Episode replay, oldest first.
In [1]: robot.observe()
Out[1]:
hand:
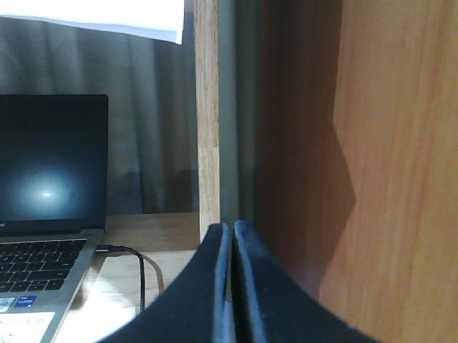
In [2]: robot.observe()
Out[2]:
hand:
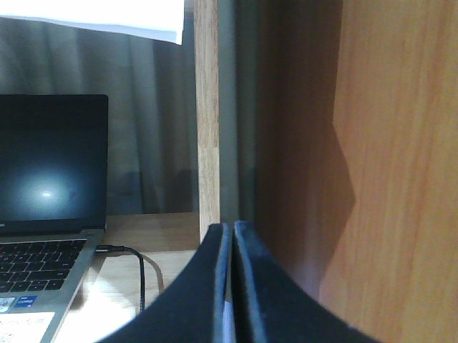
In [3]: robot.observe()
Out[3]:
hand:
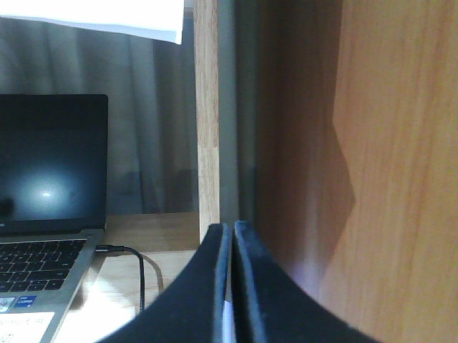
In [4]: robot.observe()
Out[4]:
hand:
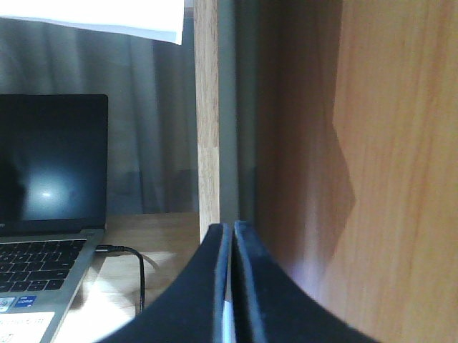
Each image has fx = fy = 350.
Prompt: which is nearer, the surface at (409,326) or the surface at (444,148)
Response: The surface at (444,148)

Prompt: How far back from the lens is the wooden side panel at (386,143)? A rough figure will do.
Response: Roughly 28 cm

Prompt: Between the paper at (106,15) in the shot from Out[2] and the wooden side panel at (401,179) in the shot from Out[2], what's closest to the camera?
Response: The paper

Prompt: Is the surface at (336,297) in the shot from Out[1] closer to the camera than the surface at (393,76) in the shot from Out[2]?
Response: No

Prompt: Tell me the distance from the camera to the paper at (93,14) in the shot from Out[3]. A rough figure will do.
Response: Roughly 20 cm

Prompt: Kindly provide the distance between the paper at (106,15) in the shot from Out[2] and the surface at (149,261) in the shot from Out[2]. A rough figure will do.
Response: Roughly 36 cm

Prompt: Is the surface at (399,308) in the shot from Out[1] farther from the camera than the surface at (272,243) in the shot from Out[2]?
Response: No

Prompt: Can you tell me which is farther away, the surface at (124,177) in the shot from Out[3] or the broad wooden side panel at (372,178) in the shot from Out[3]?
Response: The surface at (124,177) in the shot from Out[3]

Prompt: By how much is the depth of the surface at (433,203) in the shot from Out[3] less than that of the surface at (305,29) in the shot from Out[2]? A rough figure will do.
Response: 20 cm

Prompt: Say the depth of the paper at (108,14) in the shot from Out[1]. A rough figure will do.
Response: Roughly 20 cm

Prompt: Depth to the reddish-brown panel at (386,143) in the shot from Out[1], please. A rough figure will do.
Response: Roughly 28 cm

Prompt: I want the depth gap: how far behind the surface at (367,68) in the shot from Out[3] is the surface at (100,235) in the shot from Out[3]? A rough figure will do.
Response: Roughly 22 cm

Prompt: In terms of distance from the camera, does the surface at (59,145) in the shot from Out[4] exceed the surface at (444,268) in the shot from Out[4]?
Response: Yes

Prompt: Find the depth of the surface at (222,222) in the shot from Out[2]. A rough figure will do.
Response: Roughly 74 cm

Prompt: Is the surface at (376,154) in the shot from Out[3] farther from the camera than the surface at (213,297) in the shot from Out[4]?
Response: Yes

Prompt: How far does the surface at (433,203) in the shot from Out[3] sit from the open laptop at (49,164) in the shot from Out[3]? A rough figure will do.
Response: Roughly 51 cm

